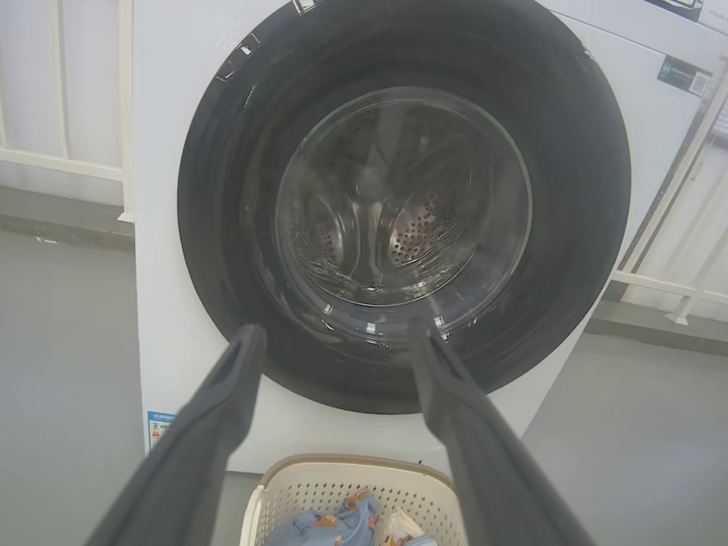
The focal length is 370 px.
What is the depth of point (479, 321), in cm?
44.1
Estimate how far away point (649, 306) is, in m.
1.46
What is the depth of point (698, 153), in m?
1.13
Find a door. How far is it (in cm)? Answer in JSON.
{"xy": [582, 190], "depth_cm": 36.3}
